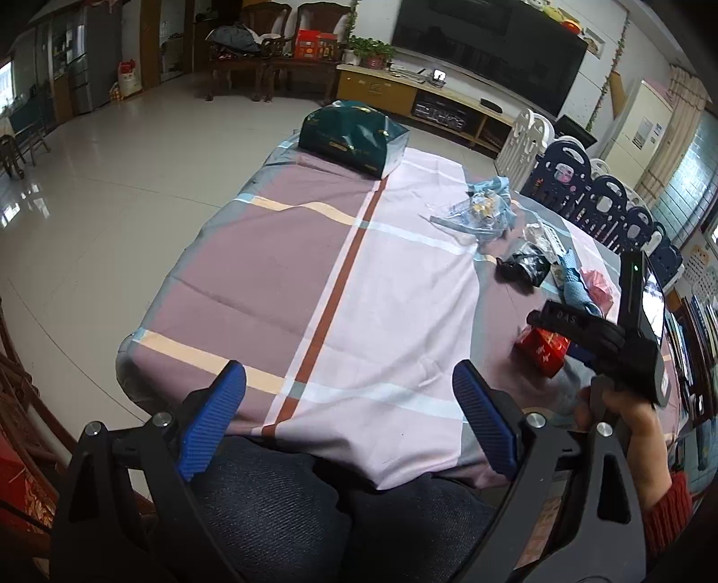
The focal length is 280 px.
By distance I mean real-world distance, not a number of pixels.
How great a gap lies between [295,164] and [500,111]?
7.816 feet

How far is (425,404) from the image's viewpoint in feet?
0.656

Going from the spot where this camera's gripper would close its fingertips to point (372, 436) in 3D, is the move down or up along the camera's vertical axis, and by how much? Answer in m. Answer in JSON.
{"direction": "down", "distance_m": 0.069}

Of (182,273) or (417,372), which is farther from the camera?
(182,273)

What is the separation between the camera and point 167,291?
220 mm

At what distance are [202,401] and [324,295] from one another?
0.180 m

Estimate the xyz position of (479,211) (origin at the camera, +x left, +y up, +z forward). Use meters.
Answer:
(-0.191, 0.112, 0.356)

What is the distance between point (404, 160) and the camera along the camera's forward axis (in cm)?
45.6

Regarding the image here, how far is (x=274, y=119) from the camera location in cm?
170.4

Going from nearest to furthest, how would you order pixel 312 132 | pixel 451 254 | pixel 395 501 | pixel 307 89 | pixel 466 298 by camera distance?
pixel 395 501, pixel 466 298, pixel 451 254, pixel 312 132, pixel 307 89

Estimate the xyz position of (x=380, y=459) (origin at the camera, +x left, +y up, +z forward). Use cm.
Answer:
(-2.3, -12.1, 16.7)

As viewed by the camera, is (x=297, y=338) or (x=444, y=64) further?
(x=444, y=64)

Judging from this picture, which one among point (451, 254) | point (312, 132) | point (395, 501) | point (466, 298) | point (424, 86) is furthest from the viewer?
point (424, 86)

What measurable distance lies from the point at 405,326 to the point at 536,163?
155.8cm

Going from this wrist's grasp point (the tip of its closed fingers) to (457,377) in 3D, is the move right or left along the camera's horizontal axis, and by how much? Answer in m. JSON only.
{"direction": "right", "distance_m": 0.047}

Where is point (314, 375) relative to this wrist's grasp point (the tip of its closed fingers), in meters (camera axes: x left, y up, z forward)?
(0.025, -0.033, 0.076)

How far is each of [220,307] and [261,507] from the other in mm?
171

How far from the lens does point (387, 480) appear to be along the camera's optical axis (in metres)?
0.165

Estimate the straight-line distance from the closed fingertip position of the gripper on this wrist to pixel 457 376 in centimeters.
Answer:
5.3

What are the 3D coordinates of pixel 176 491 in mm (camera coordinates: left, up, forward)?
(39, -46, 41)

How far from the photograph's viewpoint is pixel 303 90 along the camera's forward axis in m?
2.183

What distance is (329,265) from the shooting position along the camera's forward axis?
10.84 inches

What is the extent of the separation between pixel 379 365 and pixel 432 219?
0.727 ft

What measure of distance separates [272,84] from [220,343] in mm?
2550

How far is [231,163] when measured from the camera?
128.0 centimetres

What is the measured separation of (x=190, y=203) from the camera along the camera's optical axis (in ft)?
3.444

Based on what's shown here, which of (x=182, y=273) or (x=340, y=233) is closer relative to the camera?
(x=182, y=273)
